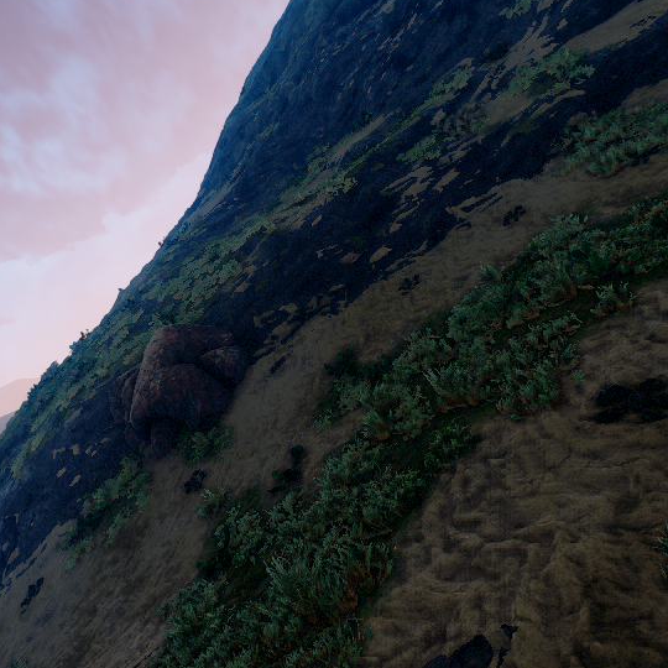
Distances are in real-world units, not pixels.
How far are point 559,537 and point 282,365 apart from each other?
28.2ft

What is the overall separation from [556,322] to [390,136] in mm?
14023

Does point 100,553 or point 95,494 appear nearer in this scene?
point 100,553

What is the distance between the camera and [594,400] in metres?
3.61

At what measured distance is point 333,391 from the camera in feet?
26.9

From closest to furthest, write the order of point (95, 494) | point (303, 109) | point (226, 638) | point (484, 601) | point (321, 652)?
point (484, 601), point (321, 652), point (226, 638), point (95, 494), point (303, 109)

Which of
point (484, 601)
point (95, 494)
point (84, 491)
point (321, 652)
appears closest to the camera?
point (484, 601)

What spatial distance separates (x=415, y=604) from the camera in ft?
8.95

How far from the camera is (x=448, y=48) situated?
55.9ft

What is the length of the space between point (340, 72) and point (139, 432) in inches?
937

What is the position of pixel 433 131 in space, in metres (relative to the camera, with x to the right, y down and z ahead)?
(3.38, -6.96, 13.55)

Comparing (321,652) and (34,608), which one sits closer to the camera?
(321,652)

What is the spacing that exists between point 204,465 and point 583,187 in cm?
1023

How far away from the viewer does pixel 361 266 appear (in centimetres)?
1162

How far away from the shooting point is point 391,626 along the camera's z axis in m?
2.63

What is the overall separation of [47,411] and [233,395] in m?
12.8

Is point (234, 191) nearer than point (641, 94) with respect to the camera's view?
No

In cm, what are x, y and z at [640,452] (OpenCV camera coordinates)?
(209, 80, 286)

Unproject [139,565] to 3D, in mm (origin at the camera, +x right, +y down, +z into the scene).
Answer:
(-3902, 4611, 7851)

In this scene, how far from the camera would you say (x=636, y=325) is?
4208 millimetres

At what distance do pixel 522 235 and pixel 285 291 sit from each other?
7180 mm

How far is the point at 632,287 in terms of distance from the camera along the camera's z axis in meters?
4.78

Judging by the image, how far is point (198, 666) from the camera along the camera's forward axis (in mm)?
3247
